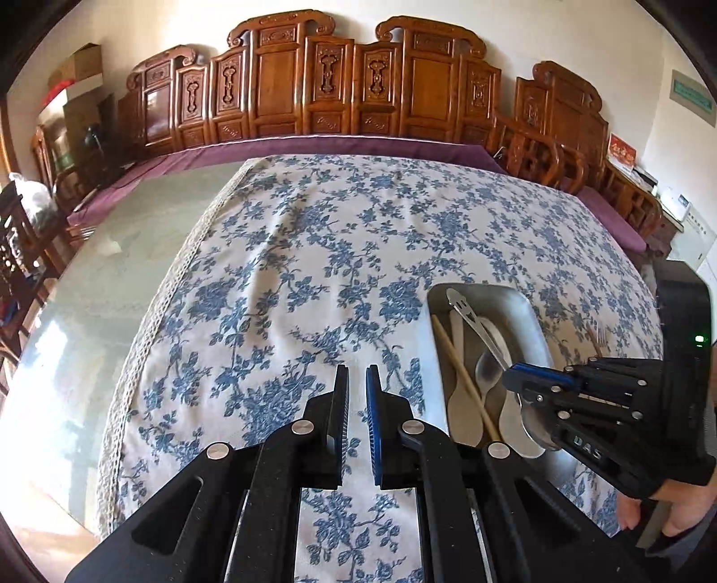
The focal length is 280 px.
Please tell me whether pixel (347, 242) or pixel (387, 405) is farther from the camera.
A: pixel (387, 405)
B: pixel (347, 242)
-> B
Which is nearest the camera out of pixel (175, 161) and pixel (202, 351)?
A: pixel (202, 351)
B: pixel (175, 161)
-> A
Tell me how far into the scene pixel (463, 344) sits, measured from the camera.
A: 27 centimeters
B: 14 centimeters
-> A
Find the distance between pixel (317, 428) and the camera.
A: 8 centimeters
B: 6 centimeters
C: 17 centimeters
D: 12 centimeters
-> A
